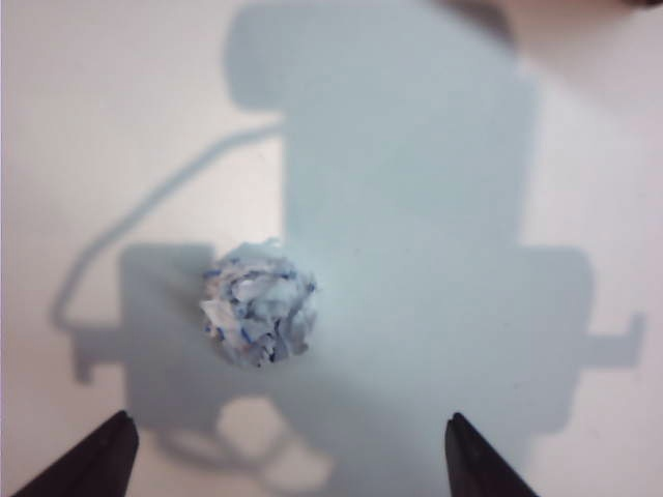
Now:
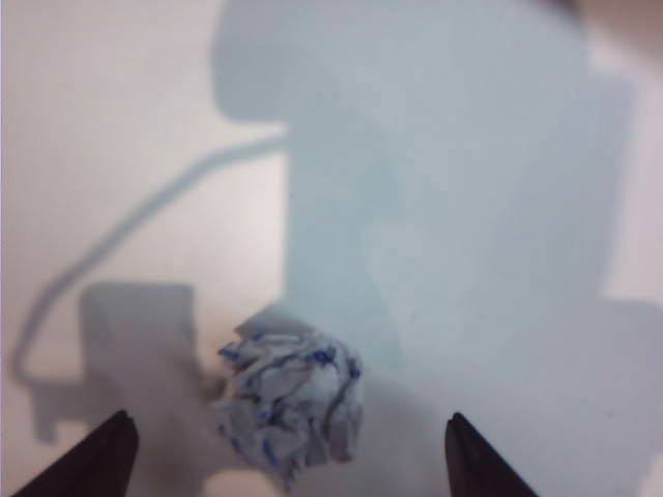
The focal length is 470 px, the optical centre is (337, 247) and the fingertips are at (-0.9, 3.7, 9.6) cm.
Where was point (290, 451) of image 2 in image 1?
[261, 335]
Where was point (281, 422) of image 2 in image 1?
[254, 316]
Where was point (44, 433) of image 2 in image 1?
[81, 374]
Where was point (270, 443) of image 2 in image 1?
[246, 329]
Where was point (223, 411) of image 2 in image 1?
[210, 307]
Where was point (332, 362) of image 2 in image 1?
[293, 279]
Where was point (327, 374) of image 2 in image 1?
[289, 285]
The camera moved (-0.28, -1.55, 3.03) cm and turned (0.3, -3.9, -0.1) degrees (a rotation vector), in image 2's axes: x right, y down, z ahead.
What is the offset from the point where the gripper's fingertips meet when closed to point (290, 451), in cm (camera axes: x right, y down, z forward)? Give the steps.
In image 1: (261, 335)
Lens distortion: small
Corrected for the turn = (261, 335) rotated by (-0.3, 3.9, 0.1) degrees = (293, 337)
Disparity in y = 337 - 451 = -114 px
Pixels from centre = 337 - 247 = 90 px
Depth = (focal length * move down - pixels from centre * move ahead) / disparity = (470 * (-1.55) - 90 * 3.03) / (-114) = (-728.5 - 272.7) / (-114) = -1001.2 / (-114) = 8.8 cm
Right of the camera = (x - centre x) * depth / focal length = (290 - 337) * 8.8 / 470 = -0.9 cm
Down from the camera = (y - centre y) * depth / focal length = (451 - 247) * 8.8 / 470 = 3.8 cm
From the fingertips = (right, down, depth) - fingertips = (-0.9, 3.8, 8.8) - (-0.9, 3.7, 9.6) = (0.0, 0.1, -0.8) cm
Between the fingers? yes
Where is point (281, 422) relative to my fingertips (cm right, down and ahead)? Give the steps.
In image 1: (254, 316)
Lens distortion: small
Corrected for the turn = (254, 316) rotated by (-0.3, 3.9, 0.1) degrees = (286, 318)
Disparity in y = 318 - 422 = -104 px
Pixels from centre = 318 - 247 = 71 px
Depth = (focal length * move down - pixels from centre * move ahead) / disparity = (470 * (-1.55) - 71 * 3.03) / (-104) = (-728.5 - 215.13) / (-104) = -943.63 / (-104) = 9.1 cm
Right of the camera = (x - centre x) * depth / focal length = (281 - 337) * 9.1 / 470 = -1.1 cm
Down from the camera = (y - centre y) * depth / focal length = (422 - 247) * 9.1 / 470 = 3.4 cm
From the fingertips = (right, down, depth) - fingertips = (-1.1, 3.4, 9.1) - (-0.9, 3.7, 9.6) = (-0.2, -0.3, -0.5) cm
Between the fingers? yes
